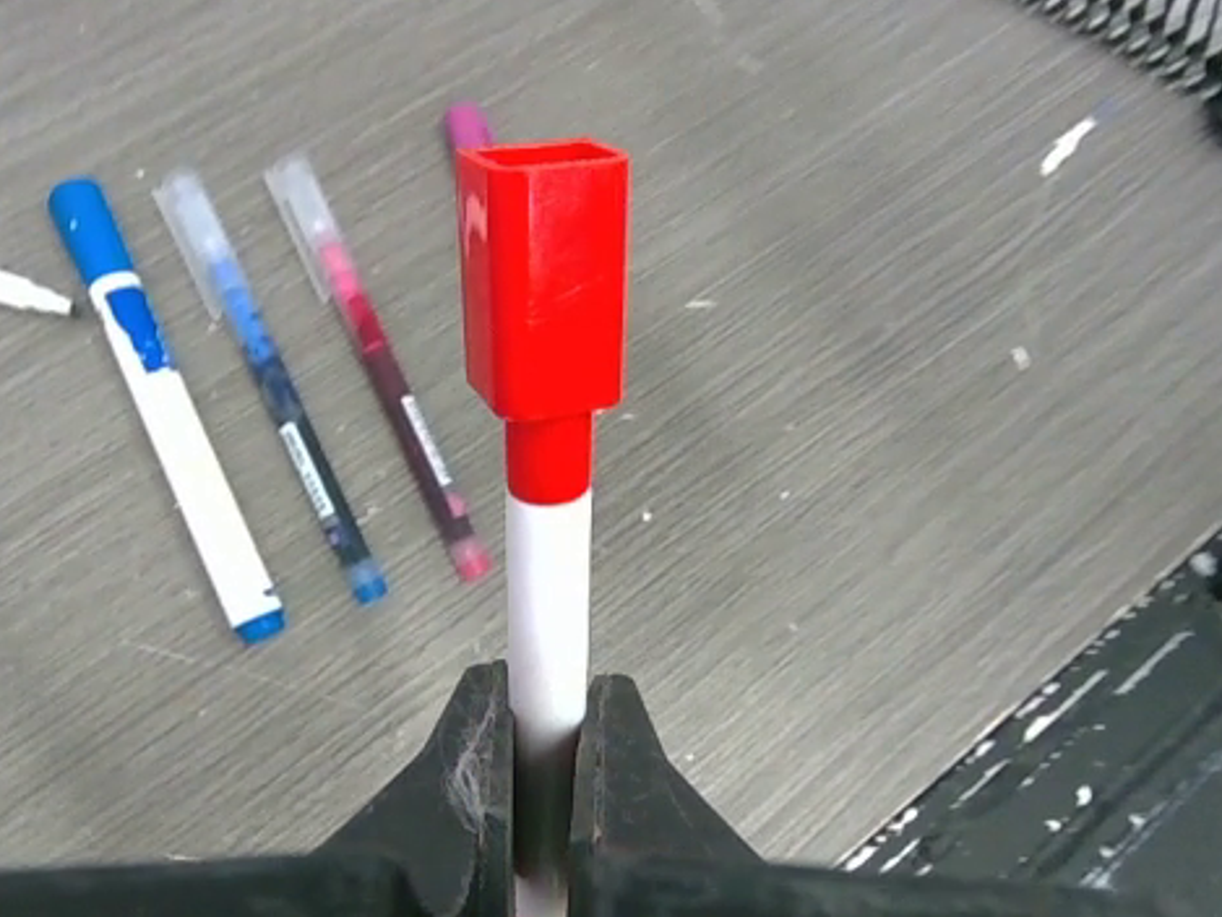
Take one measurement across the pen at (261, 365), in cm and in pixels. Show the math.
True size ≈ 14.2 cm
Opposite edges: (172, 176), (372, 600)
Apparent size = √((372 - 172)² + (600 - 176)²) = 469 px
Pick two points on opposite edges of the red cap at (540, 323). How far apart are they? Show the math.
True size ≈ 1.5 cm
Opposite edges: (465, 323), (624, 323)
Apparent size = 624 - 465 = 159 px
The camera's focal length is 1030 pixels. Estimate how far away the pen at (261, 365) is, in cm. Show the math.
Distance from the camera = focal length × true size / apparent size = 1030 × 14.2 / 469 = 31.2 cm
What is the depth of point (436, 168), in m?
0.331
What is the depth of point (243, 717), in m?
0.294
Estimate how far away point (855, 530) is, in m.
0.346
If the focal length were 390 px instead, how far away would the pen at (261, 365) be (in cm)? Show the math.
Distance from the camera = focal length × true size / apparent size = 390 × 14.2 / 469 = 11.8 cm
